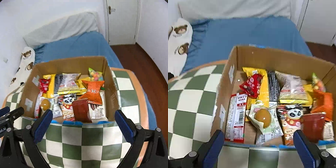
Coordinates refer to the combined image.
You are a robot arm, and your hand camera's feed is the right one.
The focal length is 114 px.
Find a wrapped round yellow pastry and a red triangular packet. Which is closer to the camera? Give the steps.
Wrapped round yellow pastry: at (262, 118), depth ≈ 24.5 cm
Red triangular packet: at (253, 86), depth ≈ 27.1 cm
Compare the depths: 24.5 < 27.1
Closer to the camera: wrapped round yellow pastry
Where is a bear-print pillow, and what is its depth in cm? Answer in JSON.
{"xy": [174, 49], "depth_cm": 81.1}
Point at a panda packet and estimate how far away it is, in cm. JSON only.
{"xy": [291, 121], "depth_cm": 28.7}
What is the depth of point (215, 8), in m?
1.019
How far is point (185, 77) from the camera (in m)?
0.387
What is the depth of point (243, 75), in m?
0.363
